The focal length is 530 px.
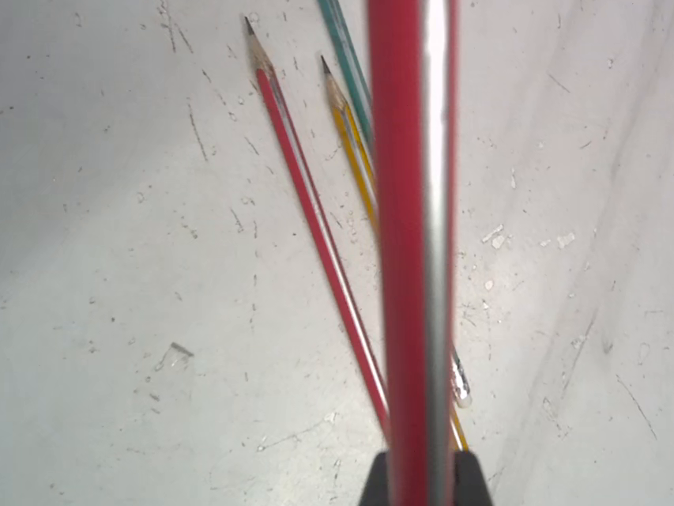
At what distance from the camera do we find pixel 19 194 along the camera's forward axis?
0.644 feet

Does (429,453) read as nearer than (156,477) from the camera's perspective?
Yes

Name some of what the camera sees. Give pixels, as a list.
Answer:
- red pencil (397, 123)

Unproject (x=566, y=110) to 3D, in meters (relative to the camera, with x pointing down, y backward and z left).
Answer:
(-0.062, -0.228, -0.107)

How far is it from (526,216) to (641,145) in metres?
0.072

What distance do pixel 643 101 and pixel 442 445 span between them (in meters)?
0.239

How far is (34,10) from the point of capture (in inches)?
7.38

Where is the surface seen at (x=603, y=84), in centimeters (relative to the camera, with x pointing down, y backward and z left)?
(-7.5, -23.0, -12.7)

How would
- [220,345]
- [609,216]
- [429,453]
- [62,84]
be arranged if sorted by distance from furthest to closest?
1. [609,216]
2. [220,345]
3. [62,84]
4. [429,453]

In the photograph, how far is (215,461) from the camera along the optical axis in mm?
223

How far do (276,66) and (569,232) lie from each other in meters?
0.148

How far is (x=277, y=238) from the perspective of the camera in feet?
0.701

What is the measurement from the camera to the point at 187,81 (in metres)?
0.199

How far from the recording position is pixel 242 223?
0.690 ft

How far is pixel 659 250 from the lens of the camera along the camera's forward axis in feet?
0.820

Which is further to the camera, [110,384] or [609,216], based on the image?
[609,216]

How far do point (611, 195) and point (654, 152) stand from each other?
0.108 feet

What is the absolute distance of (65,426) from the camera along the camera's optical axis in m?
0.211
